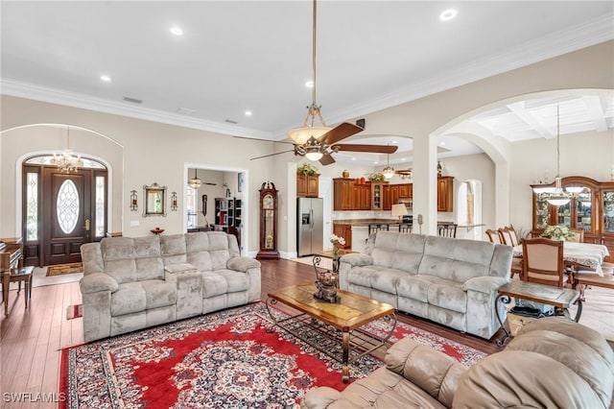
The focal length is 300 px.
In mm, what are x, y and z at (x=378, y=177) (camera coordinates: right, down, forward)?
(2487, -951, 10320)

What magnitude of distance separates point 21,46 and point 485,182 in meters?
10.1

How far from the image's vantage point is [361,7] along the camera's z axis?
288 centimetres

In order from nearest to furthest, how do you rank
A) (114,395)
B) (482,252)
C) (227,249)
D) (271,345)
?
1. (114,395)
2. (271,345)
3. (482,252)
4. (227,249)

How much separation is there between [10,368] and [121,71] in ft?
12.5

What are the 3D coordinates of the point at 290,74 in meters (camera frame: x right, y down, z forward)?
(-0.25, -1.94, 4.43)

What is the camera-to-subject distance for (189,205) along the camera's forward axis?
35.0 ft

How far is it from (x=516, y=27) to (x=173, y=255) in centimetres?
510

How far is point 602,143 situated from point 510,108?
10.5ft

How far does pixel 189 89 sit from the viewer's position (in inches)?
199

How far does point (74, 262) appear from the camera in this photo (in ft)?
24.1

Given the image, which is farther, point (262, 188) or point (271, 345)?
point (262, 188)

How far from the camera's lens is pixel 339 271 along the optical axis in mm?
4812

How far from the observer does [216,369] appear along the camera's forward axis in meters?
2.64

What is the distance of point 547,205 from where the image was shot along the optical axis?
691 cm

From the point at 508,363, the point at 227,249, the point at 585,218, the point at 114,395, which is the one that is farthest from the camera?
the point at 585,218

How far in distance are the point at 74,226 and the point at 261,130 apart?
5.22 m

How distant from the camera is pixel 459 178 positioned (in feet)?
30.0

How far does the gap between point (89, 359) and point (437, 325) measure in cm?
371

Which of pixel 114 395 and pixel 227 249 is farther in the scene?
pixel 227 249

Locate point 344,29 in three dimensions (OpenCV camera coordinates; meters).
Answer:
(0.42, -1.93, 3.26)

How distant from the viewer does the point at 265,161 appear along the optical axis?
8.09 m

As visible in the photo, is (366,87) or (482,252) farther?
(366,87)
